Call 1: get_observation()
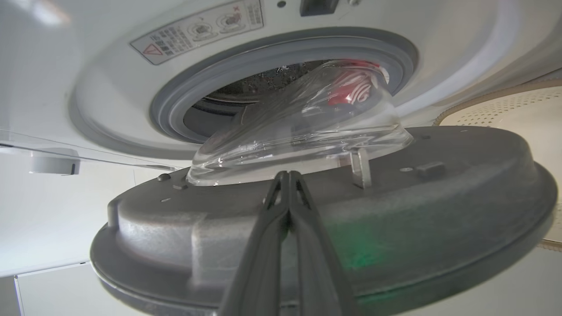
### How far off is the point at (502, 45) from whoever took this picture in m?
roughly 0.180 meters

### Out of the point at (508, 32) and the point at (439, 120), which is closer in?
the point at (508, 32)

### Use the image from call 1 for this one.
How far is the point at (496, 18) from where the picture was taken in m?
roughly 0.150 meters

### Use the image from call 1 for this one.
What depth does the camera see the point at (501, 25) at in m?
roughly 0.157 meters

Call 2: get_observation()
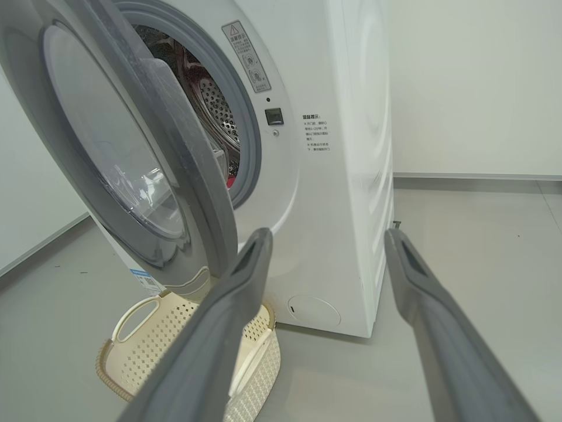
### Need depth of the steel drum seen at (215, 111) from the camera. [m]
roughly 0.480 meters

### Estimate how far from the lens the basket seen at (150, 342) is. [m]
roughly 0.609 meters

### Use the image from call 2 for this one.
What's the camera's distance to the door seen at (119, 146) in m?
roughly 0.564 meters

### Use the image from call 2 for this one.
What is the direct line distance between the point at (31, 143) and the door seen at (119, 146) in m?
roughly 0.833 meters

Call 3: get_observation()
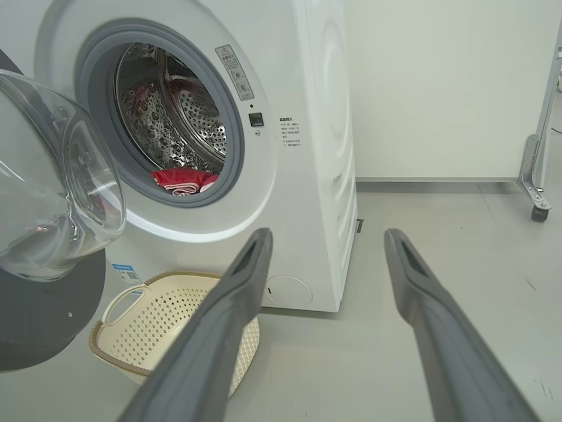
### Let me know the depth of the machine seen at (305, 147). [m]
roughly 0.474 meters

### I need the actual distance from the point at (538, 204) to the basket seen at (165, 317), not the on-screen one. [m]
roughly 1.139 meters

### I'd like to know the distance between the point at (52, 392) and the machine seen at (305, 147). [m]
roughly 0.755 meters

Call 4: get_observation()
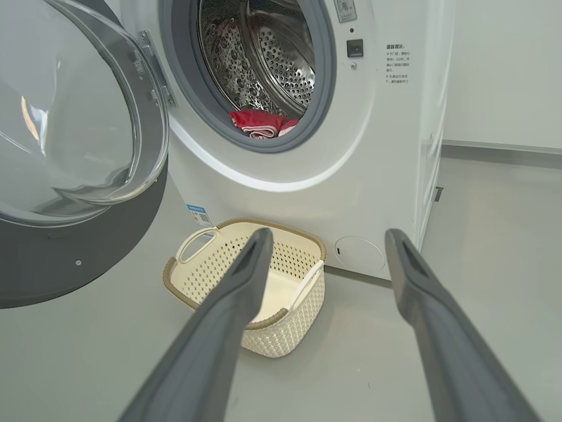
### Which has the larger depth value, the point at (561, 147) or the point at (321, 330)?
the point at (561, 147)

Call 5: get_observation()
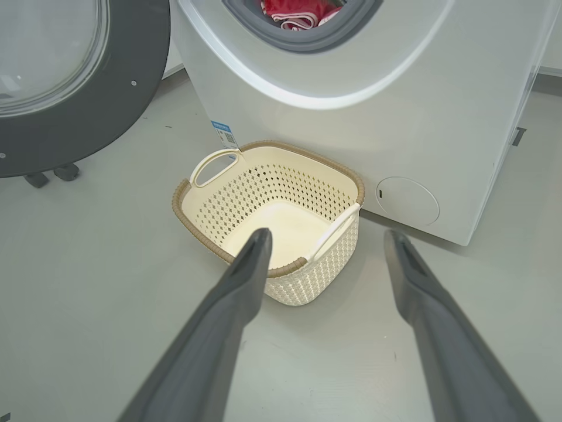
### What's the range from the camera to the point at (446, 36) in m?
roughly 0.292 meters

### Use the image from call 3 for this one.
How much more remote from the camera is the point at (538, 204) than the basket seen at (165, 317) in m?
roughly 0.109 meters

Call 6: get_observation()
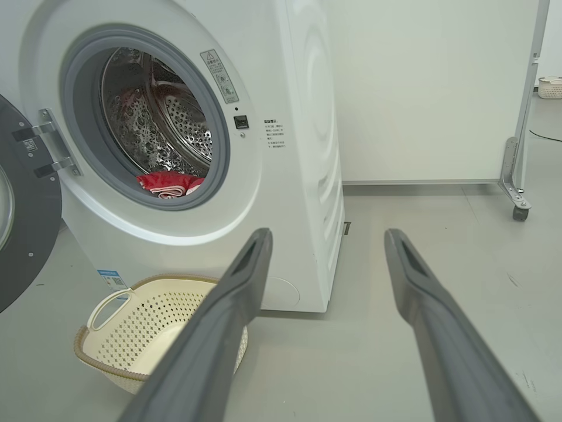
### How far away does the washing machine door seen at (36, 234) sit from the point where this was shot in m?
roughly 0.587 meters

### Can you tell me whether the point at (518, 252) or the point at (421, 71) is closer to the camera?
the point at (518, 252)

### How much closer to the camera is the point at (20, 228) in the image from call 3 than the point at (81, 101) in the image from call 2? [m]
0.172 meters

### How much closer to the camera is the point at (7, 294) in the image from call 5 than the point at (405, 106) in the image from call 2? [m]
0.205 meters

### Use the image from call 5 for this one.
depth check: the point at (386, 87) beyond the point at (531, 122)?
no

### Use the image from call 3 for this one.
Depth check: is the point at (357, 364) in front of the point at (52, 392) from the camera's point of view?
yes

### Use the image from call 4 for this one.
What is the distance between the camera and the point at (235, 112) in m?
roughly 0.630 meters

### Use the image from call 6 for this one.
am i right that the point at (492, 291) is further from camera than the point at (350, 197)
no

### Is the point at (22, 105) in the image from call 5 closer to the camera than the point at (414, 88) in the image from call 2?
yes

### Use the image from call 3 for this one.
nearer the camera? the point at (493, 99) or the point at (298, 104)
the point at (298, 104)

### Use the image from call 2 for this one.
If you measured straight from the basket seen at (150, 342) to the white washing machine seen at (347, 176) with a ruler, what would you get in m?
roughly 0.524 meters

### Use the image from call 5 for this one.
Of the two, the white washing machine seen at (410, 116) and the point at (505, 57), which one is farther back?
the white washing machine seen at (410, 116)

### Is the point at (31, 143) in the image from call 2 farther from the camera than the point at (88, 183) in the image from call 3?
yes

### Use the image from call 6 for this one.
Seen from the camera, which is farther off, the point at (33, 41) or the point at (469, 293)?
the point at (469, 293)

